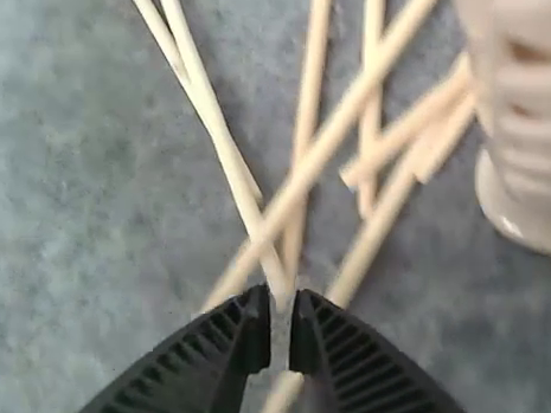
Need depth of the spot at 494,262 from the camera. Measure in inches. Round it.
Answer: 5
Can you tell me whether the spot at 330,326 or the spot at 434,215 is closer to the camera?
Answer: spot at 330,326
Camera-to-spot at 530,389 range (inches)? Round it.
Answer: 5
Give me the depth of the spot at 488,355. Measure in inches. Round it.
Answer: 5
